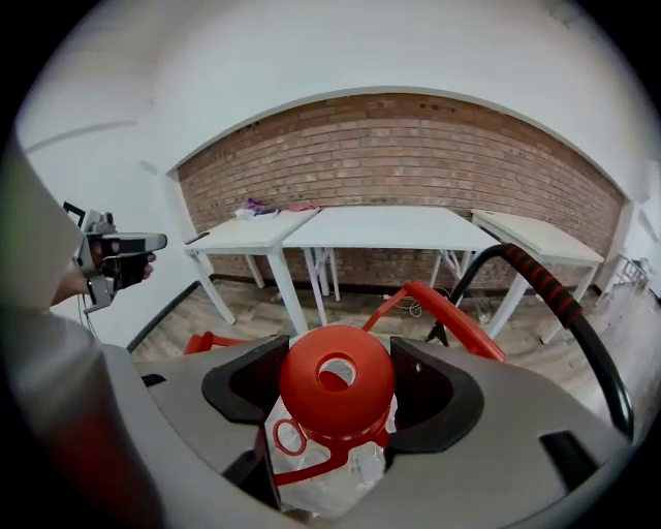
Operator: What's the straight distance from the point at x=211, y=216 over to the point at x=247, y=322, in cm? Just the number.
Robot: 111.0
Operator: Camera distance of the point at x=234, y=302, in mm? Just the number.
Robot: 1383
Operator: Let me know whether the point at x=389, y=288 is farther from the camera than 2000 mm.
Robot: no
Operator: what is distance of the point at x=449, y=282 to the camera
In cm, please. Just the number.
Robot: 111.5
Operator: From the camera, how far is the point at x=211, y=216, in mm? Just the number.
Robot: 1287
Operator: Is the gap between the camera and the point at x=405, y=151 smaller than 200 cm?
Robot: yes
